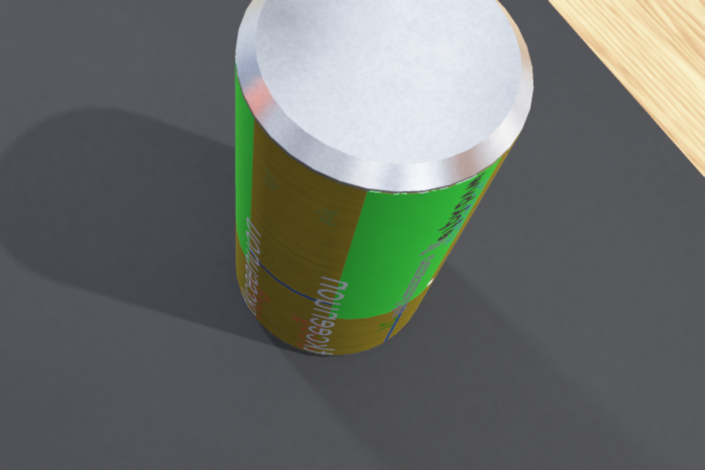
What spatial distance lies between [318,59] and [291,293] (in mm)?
77

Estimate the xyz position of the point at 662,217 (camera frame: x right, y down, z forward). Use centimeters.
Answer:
(12.0, -0.7, 30.8)

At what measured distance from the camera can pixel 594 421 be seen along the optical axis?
269mm

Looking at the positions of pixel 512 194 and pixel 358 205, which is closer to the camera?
pixel 358 205

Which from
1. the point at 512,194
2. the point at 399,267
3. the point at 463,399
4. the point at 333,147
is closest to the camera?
the point at 333,147

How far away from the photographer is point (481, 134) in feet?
0.54

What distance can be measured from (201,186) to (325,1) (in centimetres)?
12.8

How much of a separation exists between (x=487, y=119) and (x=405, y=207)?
25 millimetres

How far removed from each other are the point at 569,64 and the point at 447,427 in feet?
0.54

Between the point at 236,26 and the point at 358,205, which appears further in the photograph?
the point at 236,26

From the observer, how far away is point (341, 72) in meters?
0.17

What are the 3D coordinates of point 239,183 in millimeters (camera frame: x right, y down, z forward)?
(-29, -13, 207)

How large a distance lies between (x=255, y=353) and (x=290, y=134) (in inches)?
4.75

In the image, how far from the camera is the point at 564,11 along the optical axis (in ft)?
4.01

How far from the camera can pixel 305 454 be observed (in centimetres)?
25.2

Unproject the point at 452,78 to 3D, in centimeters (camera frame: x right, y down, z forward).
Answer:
(2.1, -3.3, 17.0)

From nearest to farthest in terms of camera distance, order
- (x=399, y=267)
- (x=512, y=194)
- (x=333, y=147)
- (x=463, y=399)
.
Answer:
(x=333, y=147) < (x=399, y=267) < (x=463, y=399) < (x=512, y=194)

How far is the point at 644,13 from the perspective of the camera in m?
1.24

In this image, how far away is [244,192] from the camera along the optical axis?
0.663 ft

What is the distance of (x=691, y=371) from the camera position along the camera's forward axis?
0.925 ft

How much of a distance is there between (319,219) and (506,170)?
0.484ft

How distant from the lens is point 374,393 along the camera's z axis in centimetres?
26.4
